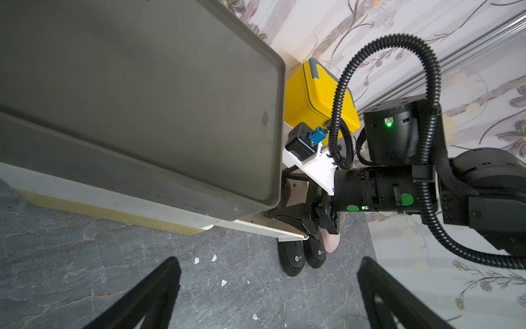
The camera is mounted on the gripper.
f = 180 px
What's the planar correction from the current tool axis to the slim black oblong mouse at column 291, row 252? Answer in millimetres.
It's 52 millimetres right and 249 millimetres down in the gripper's frame.

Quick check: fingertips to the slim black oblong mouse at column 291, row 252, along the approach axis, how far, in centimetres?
Estimated 20.6 centimetres.

